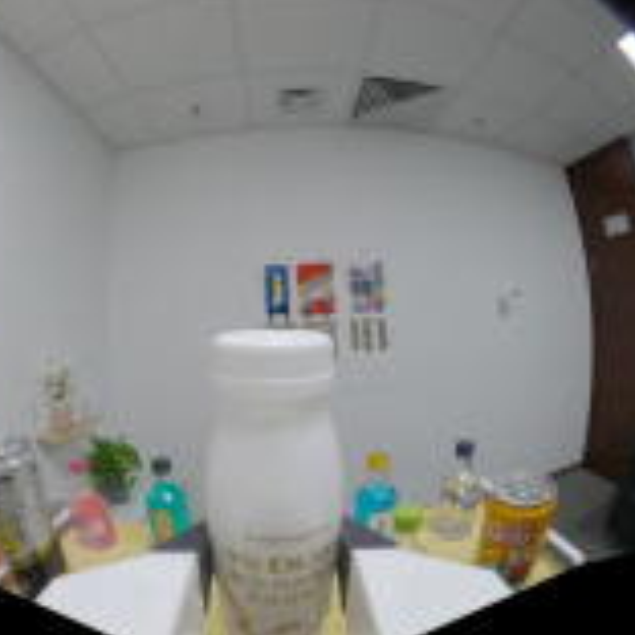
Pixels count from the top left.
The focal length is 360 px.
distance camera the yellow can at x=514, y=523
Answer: Roughly 17 cm
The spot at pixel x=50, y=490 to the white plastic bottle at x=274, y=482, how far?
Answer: Roughly 162 cm
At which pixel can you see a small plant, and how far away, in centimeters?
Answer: x=116, y=462, 119 cm
